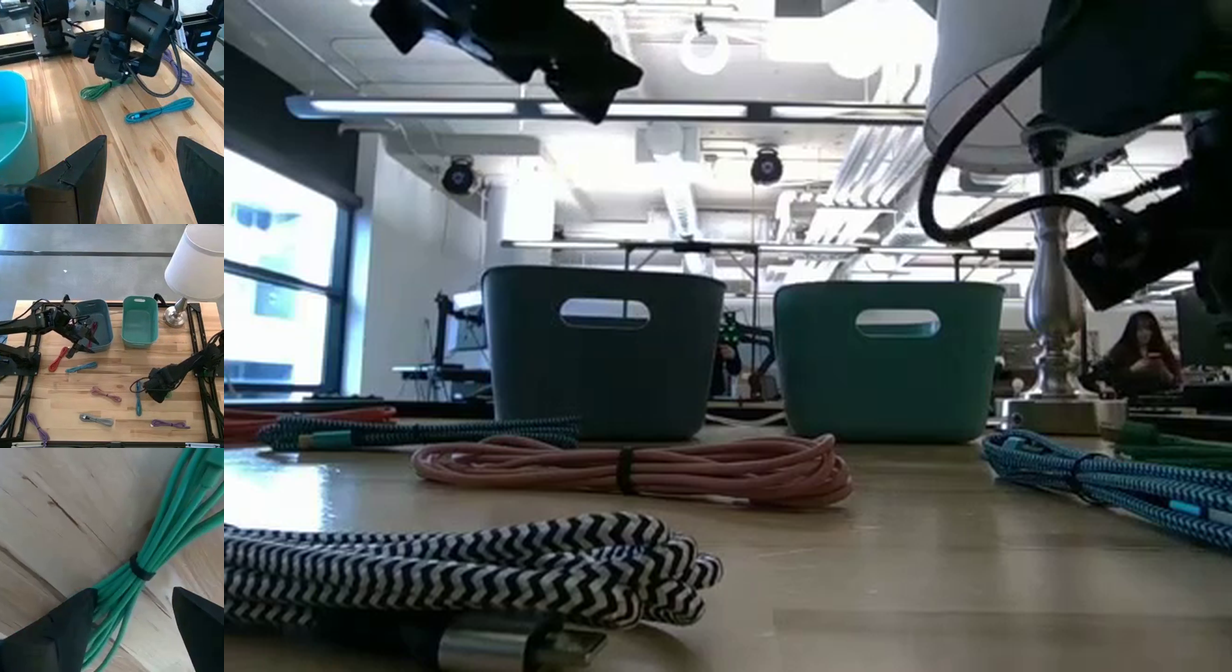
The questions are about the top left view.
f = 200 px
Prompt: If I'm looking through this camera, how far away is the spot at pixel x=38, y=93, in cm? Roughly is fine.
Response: approx. 50 cm

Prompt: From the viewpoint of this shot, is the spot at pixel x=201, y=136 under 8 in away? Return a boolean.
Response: false

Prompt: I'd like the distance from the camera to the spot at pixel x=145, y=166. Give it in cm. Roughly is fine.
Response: approx. 36 cm

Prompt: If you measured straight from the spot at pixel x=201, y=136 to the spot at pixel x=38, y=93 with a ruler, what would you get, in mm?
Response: approx. 384 mm

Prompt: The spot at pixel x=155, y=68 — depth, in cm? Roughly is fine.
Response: approx. 42 cm

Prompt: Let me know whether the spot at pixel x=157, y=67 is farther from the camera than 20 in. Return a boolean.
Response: false

